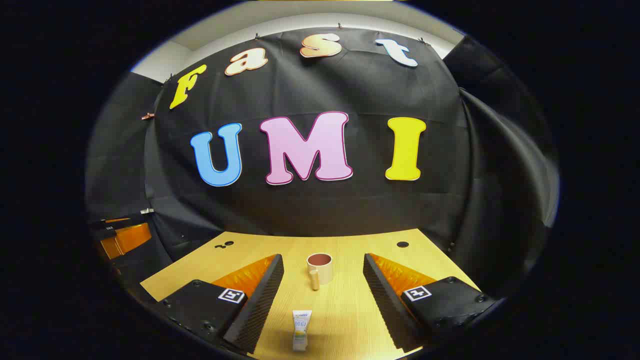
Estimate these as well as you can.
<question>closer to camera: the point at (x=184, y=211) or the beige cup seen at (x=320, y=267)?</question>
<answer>The beige cup seen at (x=320, y=267) is closer.</answer>
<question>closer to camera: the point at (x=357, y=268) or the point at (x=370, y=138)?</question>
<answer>The point at (x=357, y=268) is closer.</answer>
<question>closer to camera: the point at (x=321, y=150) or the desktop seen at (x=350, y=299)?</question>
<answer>The desktop seen at (x=350, y=299) is closer.</answer>
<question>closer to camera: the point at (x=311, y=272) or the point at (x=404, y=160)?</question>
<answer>The point at (x=311, y=272) is closer.</answer>
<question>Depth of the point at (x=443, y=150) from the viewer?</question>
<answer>Depth: 56.0 cm.</answer>
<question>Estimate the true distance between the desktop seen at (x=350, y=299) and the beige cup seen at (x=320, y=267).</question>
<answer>14.1 cm or so.</answer>
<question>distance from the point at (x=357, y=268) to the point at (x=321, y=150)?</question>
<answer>The distance is about 51.2 cm.</answer>
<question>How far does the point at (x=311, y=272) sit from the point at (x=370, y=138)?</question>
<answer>My estimate is 56.3 cm.</answer>
